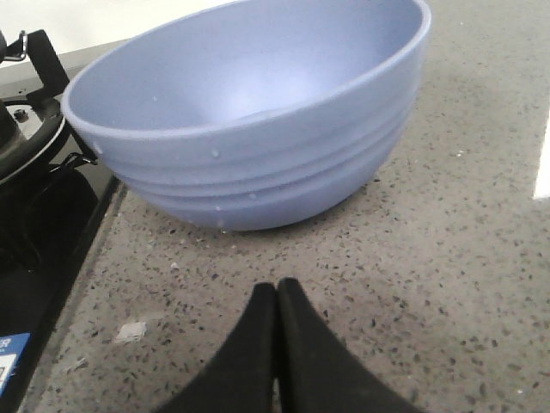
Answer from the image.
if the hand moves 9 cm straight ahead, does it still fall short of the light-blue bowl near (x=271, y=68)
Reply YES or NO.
YES.
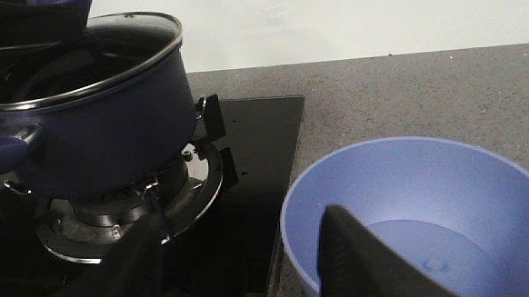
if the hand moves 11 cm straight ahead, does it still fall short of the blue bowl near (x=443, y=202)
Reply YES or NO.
YES.
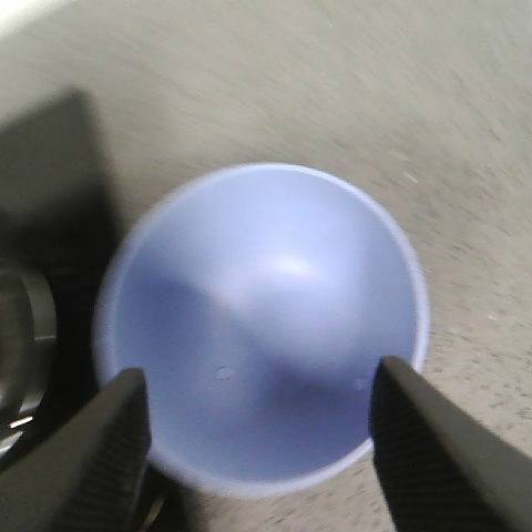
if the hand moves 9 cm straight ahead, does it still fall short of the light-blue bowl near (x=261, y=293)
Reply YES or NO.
YES.
